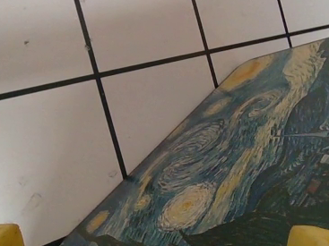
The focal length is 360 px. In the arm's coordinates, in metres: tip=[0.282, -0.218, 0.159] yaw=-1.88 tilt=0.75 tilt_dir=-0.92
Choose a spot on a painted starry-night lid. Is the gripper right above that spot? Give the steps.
Painted starry-night lid: pixel (269, 184)
Spot straight below the gripper: (42, 194)
Error right in the picture ≈ 0.063 m
Error up in the picture ≈ 0.013 m
Picture right, in the arm's axes = (cos(yaw), sin(yaw)) = (cos(-1.88), sin(-1.88)) = (-0.304, -0.953)
Picture up, in the arm's axes = (-sin(yaw), cos(yaw)) = (0.953, -0.304)
Move = error right × picture right + error up × picture up = 0.063 × (-0.304, -0.953) + 0.013 × (0.953, -0.304) = (-0.007, -0.064) m
New position = tip + move = (0.282, -0.218) + (-0.007, -0.064) = (0.275, -0.282) m
Length of the move = √((-0.007)² + (-0.064)²) = 0.064 m
Lined up (within 0.02 m)? 0.064 ≥ 0.02, so no
